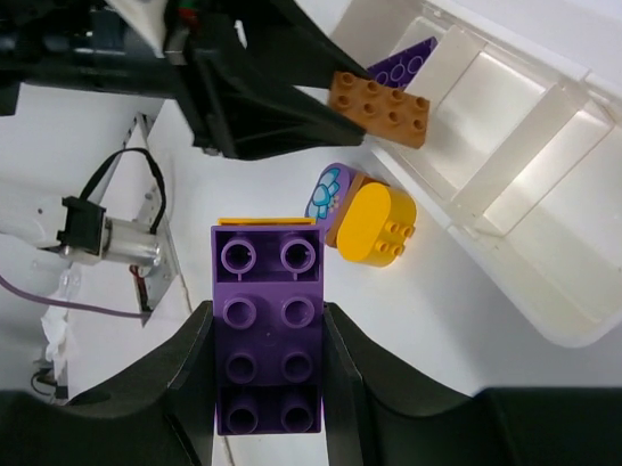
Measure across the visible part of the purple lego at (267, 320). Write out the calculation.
True size ~ 6.1 cm
Endpoints: (267, 222), (267, 433)
Size in pixels = 433 - 222 = 211 px
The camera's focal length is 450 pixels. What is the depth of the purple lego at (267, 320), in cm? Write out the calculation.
Depth = focal length * true size / size in pixels = 450 * 6.1 / 211 = 13.0 cm
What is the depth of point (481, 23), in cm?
25.0
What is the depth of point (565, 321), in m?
0.211
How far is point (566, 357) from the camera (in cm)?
24.2
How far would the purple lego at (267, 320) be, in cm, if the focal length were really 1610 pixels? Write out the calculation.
Depth = focal length * true size / size in pixels = 1610 * 6.1 / 211 = 46.5 cm
